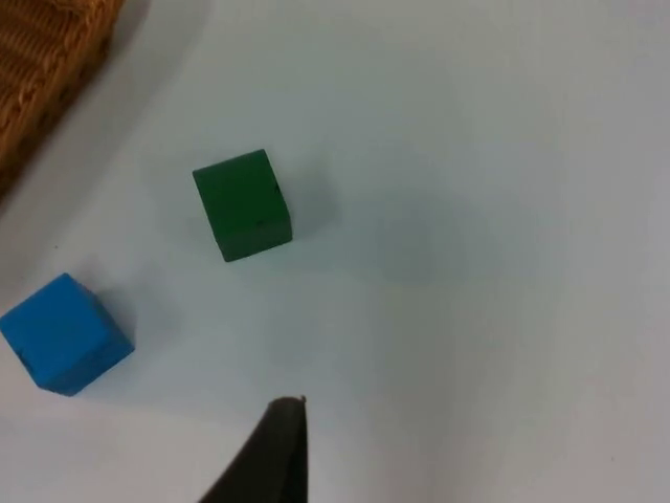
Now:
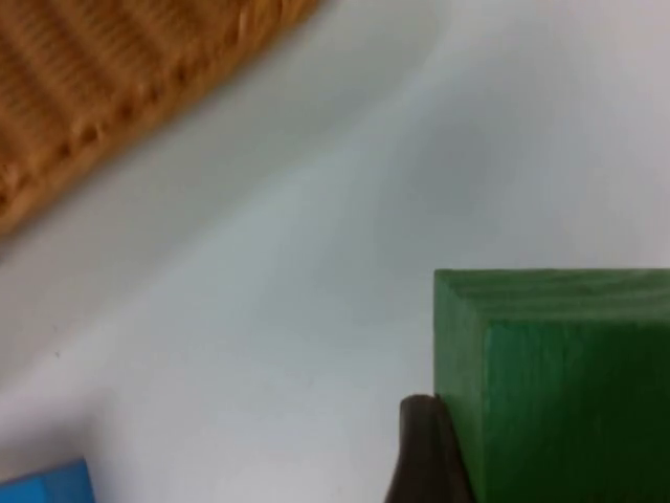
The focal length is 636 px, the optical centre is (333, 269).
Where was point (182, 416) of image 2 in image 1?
[145, 254]
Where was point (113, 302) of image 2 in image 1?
[79, 209]
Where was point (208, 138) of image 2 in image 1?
[100, 101]
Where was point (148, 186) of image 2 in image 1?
[75, 139]
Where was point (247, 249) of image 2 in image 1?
[147, 151]
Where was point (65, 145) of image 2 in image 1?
[15, 100]
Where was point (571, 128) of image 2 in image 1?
[308, 17]
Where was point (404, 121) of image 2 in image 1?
[210, 49]
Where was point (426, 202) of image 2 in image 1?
[242, 87]
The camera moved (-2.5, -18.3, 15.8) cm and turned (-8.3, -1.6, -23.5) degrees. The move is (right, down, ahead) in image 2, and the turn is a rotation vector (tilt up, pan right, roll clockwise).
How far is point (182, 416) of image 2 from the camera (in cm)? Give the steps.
In image 1: (145, 254)
Lens distortion: small
Without the rotation = (145, 254) rotated by (8.3, 1.6, 23.5) degrees = (200, 92)
Parallax in y = 92 - 416 = -324 px
Pixels from centre = 92 - 269 = -177 px
Depth = (focal length × move down - pixels from centre × move ahead) / parallax = (636 × (-18.3) - (-177) × 15.8) / (-324) = (-11638.8 - (-2796.6)) / (-324) = -8842.2 / (-324) = 27.3 cm
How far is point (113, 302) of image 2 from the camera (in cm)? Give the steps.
In image 1: (79, 209)
Lens distortion: small
Without the rotation = (79, 209) rotated by (8.3, 1.6, 23.5) degrees = (155, 21)
Parallax in y = 21 - 302 = -281 px
Pixels from centre = 21 - 269 = -248 px
Depth = (focal length × move down - pixels from centre × move ahead) / parallax = (636 × (-18.3) - (-248) × 15.8) / (-281) = (-11638.8 - (-3918.4)) / (-281) = -7720.4 / (-281) = 27.5 cm
